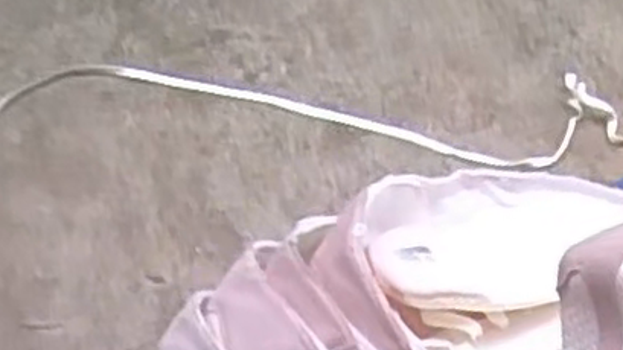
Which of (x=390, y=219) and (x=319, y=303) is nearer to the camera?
(x=319, y=303)

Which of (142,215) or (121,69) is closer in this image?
(142,215)

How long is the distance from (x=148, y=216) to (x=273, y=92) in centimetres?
16.7

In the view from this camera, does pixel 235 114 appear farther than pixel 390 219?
Yes

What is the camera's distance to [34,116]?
1033 millimetres

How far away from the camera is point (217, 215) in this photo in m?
0.93

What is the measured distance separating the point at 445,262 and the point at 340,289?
0.290ft

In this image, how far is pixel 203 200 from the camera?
940 millimetres

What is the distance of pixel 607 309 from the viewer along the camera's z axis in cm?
40.5

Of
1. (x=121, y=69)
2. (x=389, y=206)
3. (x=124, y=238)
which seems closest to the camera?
(x=389, y=206)

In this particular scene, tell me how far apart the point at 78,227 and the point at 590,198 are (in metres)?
0.49

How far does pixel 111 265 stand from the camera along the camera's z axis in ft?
3.00

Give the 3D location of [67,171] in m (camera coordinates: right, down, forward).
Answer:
(-0.220, -0.003, 0.989)

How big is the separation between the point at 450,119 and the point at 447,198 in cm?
33.2

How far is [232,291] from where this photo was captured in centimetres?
53.2

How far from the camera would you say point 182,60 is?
1.04m

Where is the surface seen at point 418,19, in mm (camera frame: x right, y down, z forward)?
(103, -151, 1020)

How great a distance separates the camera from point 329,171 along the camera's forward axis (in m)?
0.93

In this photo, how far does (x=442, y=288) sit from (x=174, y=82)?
0.54 metres

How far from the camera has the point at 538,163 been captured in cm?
89.1

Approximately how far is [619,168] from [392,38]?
256 mm

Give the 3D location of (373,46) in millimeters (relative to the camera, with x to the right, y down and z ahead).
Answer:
(60, -122, 1010)

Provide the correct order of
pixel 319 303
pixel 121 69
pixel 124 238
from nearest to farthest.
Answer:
pixel 319 303
pixel 124 238
pixel 121 69
